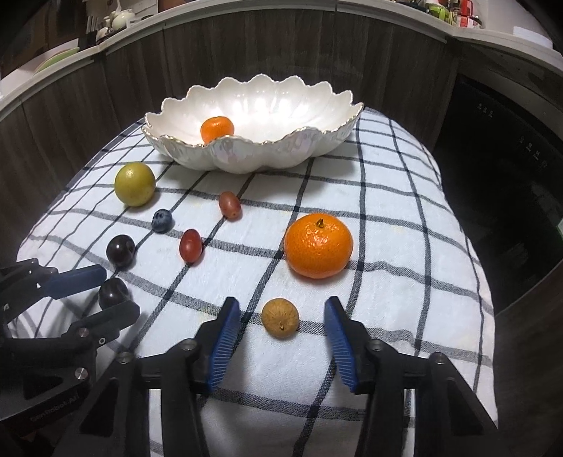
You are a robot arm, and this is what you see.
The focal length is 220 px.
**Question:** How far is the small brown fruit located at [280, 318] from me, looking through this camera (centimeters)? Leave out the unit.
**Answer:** 11.5

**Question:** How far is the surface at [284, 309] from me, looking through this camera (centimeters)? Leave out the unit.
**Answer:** 11.7

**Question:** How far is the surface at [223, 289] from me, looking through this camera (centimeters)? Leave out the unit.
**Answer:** 14.7

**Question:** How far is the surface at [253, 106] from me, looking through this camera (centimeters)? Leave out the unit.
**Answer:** 35.4

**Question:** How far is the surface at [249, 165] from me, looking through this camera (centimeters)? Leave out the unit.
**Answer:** 19.6

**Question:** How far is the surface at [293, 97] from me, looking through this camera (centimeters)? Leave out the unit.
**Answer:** 34.0

